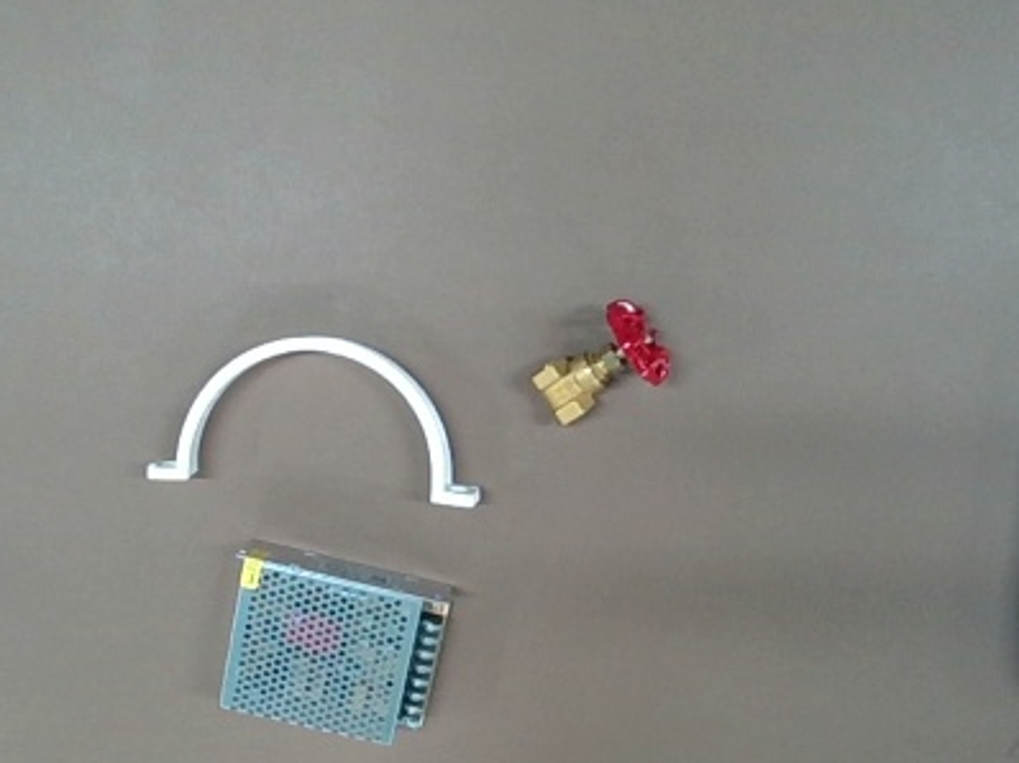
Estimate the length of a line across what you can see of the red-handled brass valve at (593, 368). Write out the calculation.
Physical size: about 6.9 cm
Edges: (546, 396), (654, 332)
Size in pixels = sqrt((654 - 546)^2 + (396 - 332)^2) = 126 px
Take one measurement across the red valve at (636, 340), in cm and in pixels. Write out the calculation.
Physical size: about 4.9 cm
Edges: (614, 304), (661, 380)
Size in pixels = sqrt((661 - 614)^2 + (380 - 304)^2) = 89 px
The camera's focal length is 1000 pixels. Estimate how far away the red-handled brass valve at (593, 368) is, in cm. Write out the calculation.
Distance from the camera = focal length * physical size / size in pixels = 1000 * 6.9 / 126 = 54.8 cm
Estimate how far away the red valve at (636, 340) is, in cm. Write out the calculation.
Distance from the camera = focal length * physical size / size in pixels = 1000 * 4.9 / 89 = 55.1 cm
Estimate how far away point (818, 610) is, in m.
0.61
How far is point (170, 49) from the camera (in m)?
0.56
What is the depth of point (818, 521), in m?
0.59
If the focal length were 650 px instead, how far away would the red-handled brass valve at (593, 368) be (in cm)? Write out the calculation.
Distance from the camera = focal length * physical size / size in pixels = 650 * 6.9 / 126 = 35.6 cm
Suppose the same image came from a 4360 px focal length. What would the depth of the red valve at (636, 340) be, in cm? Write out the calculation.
Distance from the camera = focal length * physical size / size in pixels = 4360 * 4.9 / 89 = 240.0 cm
